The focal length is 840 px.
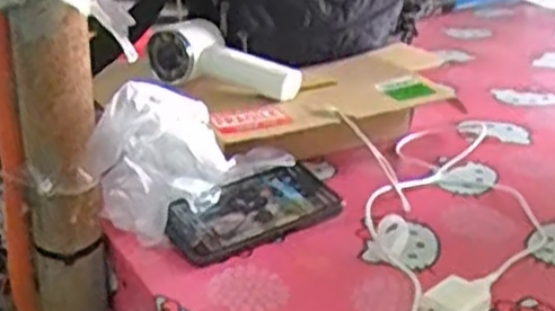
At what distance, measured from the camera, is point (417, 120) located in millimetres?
950

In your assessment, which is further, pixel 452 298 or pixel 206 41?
pixel 206 41

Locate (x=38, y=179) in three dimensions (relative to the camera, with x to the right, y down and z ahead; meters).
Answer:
(-0.187, 0.019, 0.649)

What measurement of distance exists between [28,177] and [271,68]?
322mm

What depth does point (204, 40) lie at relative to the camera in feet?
2.834

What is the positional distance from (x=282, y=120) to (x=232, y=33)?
12.7 cm

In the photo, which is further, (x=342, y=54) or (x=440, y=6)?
(x=440, y=6)

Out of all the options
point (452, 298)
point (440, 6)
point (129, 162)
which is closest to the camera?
point (452, 298)

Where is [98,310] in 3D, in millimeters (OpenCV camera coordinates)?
(-158, 137, 732)

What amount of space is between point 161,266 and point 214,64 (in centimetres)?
26.3

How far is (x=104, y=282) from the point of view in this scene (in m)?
0.723

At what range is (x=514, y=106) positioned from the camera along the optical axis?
102.9 cm

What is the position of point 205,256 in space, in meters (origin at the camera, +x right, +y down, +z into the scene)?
(-0.059, 0.083, 0.686)

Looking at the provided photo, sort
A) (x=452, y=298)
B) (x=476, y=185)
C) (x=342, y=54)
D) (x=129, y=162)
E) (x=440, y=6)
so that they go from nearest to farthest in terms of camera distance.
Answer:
(x=452, y=298)
(x=129, y=162)
(x=476, y=185)
(x=342, y=54)
(x=440, y=6)

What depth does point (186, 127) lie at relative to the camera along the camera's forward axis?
70.0 centimetres

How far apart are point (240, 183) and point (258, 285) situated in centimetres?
12.7

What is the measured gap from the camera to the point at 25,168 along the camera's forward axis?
65.2cm

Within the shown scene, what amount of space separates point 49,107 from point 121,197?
11.0 centimetres

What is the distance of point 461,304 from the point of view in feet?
2.024

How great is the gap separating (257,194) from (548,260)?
25.2 cm

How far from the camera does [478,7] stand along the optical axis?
145.0 cm

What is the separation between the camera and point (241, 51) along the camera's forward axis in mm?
876
